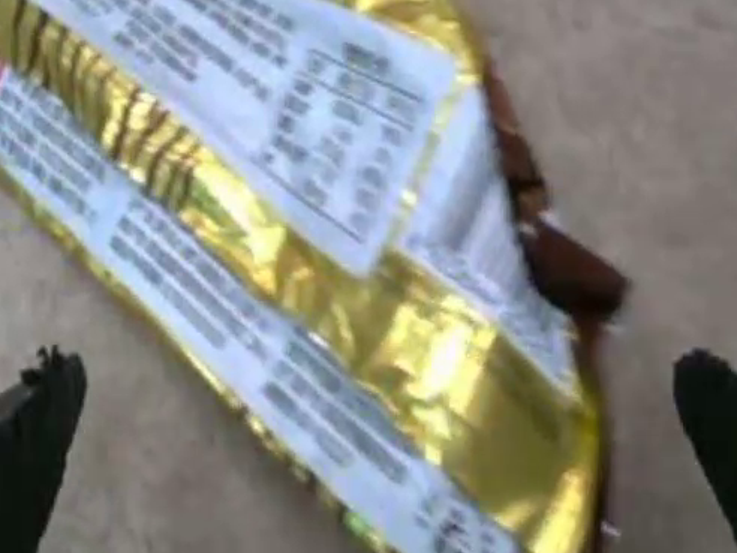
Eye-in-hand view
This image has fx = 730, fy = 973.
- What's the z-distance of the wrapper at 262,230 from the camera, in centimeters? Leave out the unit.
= 13.9
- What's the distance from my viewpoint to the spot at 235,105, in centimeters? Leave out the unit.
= 15.0
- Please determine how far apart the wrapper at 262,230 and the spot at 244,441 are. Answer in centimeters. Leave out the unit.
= 3.0
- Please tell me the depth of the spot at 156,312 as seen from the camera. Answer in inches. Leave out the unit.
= 5.6
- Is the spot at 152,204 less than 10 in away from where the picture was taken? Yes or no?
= Yes
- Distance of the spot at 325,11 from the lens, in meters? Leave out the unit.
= 0.152
